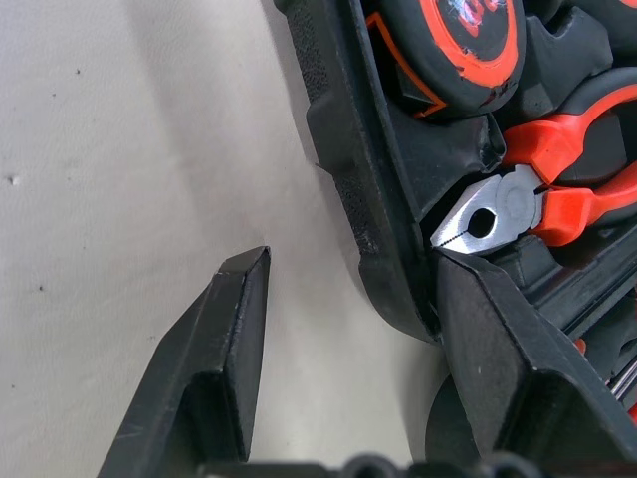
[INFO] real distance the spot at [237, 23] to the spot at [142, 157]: 4 centimeters
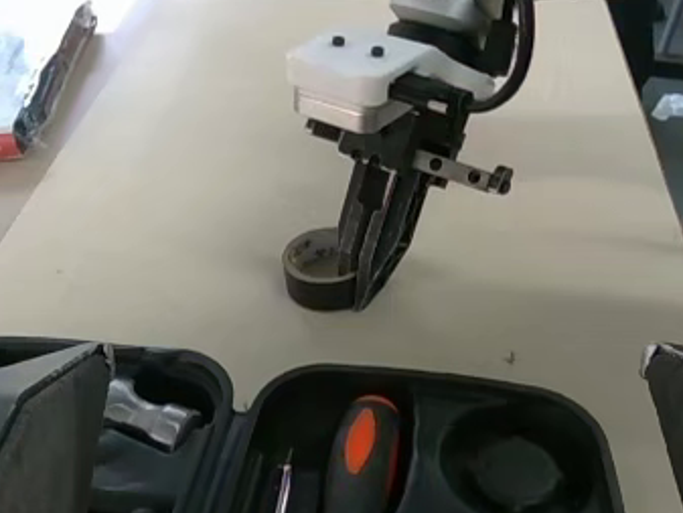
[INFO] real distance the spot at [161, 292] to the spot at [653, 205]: 27 centimeters
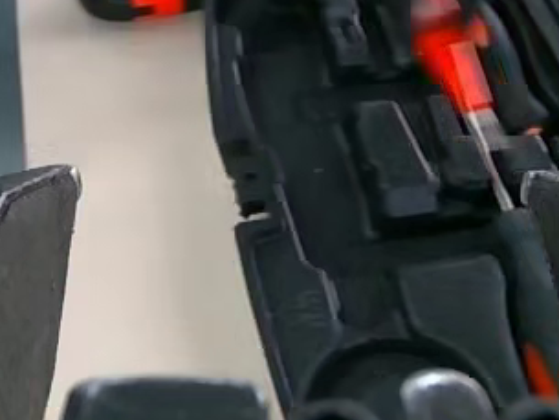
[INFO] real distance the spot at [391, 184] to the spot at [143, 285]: 9 centimeters
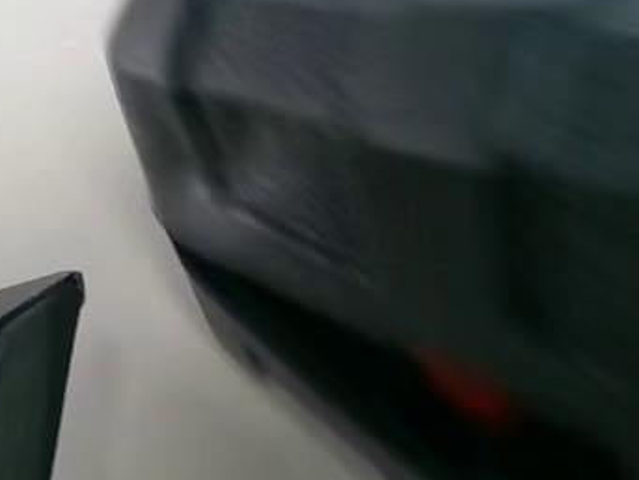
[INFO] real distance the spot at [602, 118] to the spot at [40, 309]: 6 centimeters
